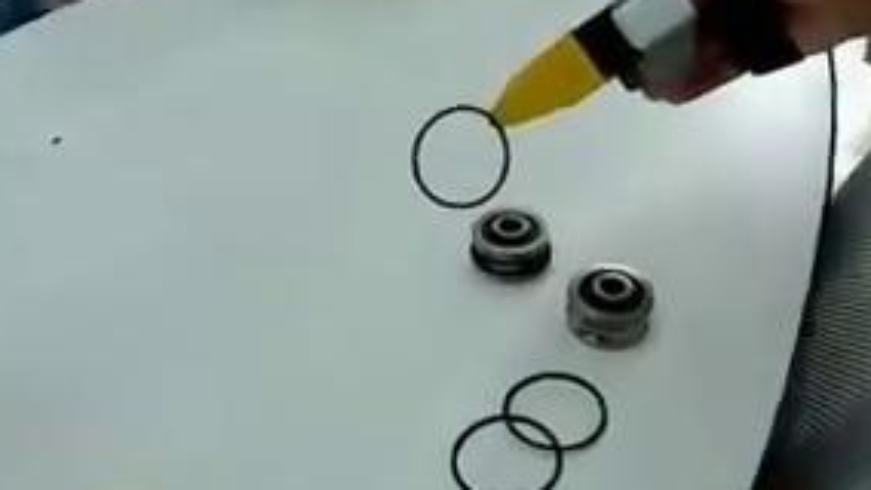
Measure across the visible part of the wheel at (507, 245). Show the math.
Real size ≈ 4.1 cm
Edge pixels: (470, 245), (550, 245)
Size in the image = 550 − 470 = 80 px
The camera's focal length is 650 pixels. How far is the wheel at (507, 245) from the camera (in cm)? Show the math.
Depth = focal length × real size / size in the image = 650 × 4.1 / 80 = 33.3 cm
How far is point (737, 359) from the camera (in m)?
0.275
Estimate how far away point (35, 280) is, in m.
0.354
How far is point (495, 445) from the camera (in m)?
0.250
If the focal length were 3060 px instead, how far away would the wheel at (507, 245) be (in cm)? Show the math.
Depth = focal length × real size / size in the image = 3060 × 4.1 / 80 = 156.8 cm
